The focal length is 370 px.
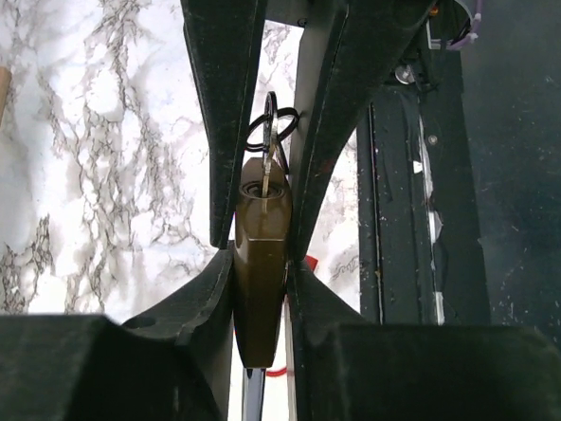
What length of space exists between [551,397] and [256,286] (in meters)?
0.09

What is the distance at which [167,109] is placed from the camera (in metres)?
0.48

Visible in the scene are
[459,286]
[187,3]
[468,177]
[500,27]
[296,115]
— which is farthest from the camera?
[500,27]

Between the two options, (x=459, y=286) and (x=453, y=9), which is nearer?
(x=459, y=286)

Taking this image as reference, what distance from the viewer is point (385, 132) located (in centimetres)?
48.3

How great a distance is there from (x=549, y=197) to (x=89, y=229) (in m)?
0.57

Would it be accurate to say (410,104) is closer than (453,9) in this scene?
Yes

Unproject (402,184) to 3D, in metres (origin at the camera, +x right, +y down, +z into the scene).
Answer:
(0.153, -0.033, 0.466)

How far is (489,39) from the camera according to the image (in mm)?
521

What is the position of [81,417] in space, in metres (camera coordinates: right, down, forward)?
(-0.019, 0.020, 0.036)

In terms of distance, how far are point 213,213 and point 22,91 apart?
522mm

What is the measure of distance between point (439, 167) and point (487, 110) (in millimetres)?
111

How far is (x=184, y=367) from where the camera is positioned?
0.219 feet

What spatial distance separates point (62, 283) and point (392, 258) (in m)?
0.39

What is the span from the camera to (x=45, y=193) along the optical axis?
0.45 metres

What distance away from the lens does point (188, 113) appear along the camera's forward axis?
0.48 metres

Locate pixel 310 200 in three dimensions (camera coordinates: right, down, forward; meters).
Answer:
(0.008, -0.003, 0.100)

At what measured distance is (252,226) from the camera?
0.10 meters

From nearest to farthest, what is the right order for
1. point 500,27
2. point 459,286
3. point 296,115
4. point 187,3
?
point 187,3 < point 296,115 < point 459,286 < point 500,27

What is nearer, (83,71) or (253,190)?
(253,190)

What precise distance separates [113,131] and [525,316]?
55.1 cm

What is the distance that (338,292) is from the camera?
43.2cm

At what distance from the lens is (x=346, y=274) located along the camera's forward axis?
43.7 cm
